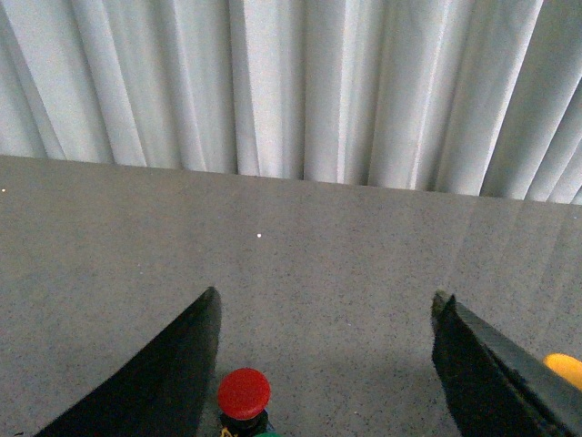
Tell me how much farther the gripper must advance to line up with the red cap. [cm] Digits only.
8.7
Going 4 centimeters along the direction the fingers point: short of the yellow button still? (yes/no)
Yes.
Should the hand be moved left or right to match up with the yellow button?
right
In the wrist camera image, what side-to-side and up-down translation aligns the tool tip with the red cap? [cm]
4.1 to the left; 16.2 down
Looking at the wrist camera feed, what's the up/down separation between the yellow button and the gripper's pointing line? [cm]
16.4 down
